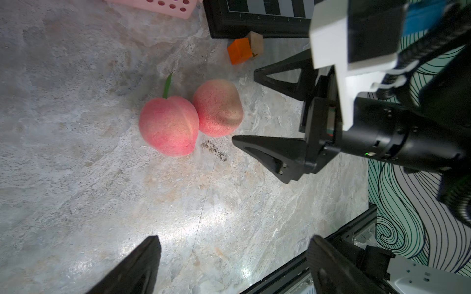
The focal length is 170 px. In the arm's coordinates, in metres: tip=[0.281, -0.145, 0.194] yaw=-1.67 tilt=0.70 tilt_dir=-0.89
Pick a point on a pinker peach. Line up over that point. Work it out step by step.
Pinker peach: pixel (170, 126)
Where the gripper would land: (170, 184)
Error right in the picture ≈ -0.011 m
Error up in the picture ≈ 0.078 m
Picture right, in the arm's axes = (cos(yaw), sin(yaw)) = (cos(-1.67), sin(-1.67)) = (-0.099, -0.995)
Picture up, in the arm's axes = (-sin(yaw), cos(yaw)) = (0.995, -0.099)
Move = error right × picture right + error up × picture up = -0.011 × (-0.099, -0.995) + 0.078 × (0.995, -0.099) = (0.079, 0.003) m
Goal = tip + move = (0.281, -0.145) + (0.079, 0.003) = (0.360, -0.142) m
Length of the move = √(0.079² + 0.003²) = 0.079 m
Lined up before moving (within 0.02 m)? 0.079 ≥ 0.02, so no
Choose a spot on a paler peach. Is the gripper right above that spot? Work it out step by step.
Paler peach: pixel (219, 108)
Where the gripper would land: (170, 184)
Error right in the picture ≈ 0.055 m
Error up in the picture ≈ 0.106 m
Picture right, in the arm's axes = (cos(yaw), sin(yaw)) = (cos(-1.67), sin(-1.67)) = (-0.099, -0.995)
Picture up, in the arm's axes = (-sin(yaw), cos(yaw)) = (0.995, -0.099)
Move = error right × picture right + error up × picture up = 0.055 × (-0.099, -0.995) + 0.106 × (0.995, -0.099) = (0.100, -0.065) m
Goal = tip + move = (0.281, -0.145) + (0.100, -0.065) = (0.381, -0.210) m
Length of the move = √(0.100² + (-0.065)²) = 0.119 m
Lined up (within 0.02 m)? 0.119 ≥ 0.02, so no
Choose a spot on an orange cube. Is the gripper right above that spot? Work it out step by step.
Orange cube: pixel (239, 51)
Where the gripper would land: (170, 184)
Error right in the picture ≈ 0.110 m
Error up in the picture ≈ 0.213 m
Picture right, in the arm's axes = (cos(yaw), sin(yaw)) = (cos(-1.67), sin(-1.67)) = (-0.099, -0.995)
Picture up, in the arm's axes = (-sin(yaw), cos(yaw)) = (0.995, -0.099)
Move = error right × picture right + error up × picture up = 0.110 × (-0.099, -0.995) + 0.213 × (0.995, -0.099) = (0.201, -0.131) m
Goal = tip + move = (0.281, -0.145) + (0.201, -0.131) = (0.482, -0.276) m
Length of the move = √(0.201² + (-0.131)²) = 0.240 m
Lined up (within 0.02 m)? 0.240 ≥ 0.02, so no
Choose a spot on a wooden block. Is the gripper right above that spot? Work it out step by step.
Wooden block: pixel (255, 41)
Where the gripper would land: (170, 184)
Error right in the picture ≈ 0.143 m
Error up in the picture ≈ 0.236 m
Picture right, in the arm's axes = (cos(yaw), sin(yaw)) = (cos(-1.67), sin(-1.67)) = (-0.099, -0.995)
Picture up, in the arm's axes = (-sin(yaw), cos(yaw)) = (0.995, -0.099)
Move = error right × picture right + error up × picture up = 0.143 × (-0.099, -0.995) + 0.236 × (0.995, -0.099) = (0.221, -0.166) m
Goal = tip + move = (0.281, -0.145) + (0.221, -0.166) = (0.502, -0.311) m
Length of the move = √(0.221² + (-0.166)²) = 0.276 m
Lined up (within 0.02 m)? 0.276 ≥ 0.02, so no
